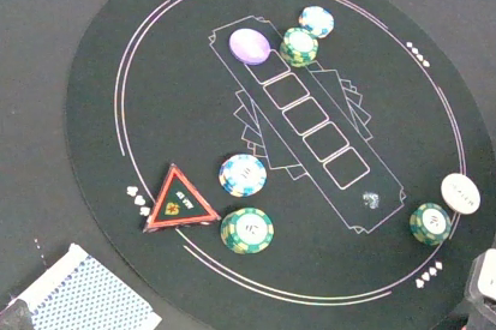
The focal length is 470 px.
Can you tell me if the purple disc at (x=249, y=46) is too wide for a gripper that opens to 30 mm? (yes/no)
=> yes
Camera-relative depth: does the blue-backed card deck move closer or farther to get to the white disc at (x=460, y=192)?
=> farther
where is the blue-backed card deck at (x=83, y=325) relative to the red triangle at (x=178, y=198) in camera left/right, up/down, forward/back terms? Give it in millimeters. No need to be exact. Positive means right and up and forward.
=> (-56, -86, -83)
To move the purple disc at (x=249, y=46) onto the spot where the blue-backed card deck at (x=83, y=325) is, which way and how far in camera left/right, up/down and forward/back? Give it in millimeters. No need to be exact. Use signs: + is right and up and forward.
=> (-119, -248, -187)
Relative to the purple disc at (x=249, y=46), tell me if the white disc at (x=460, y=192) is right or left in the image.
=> right
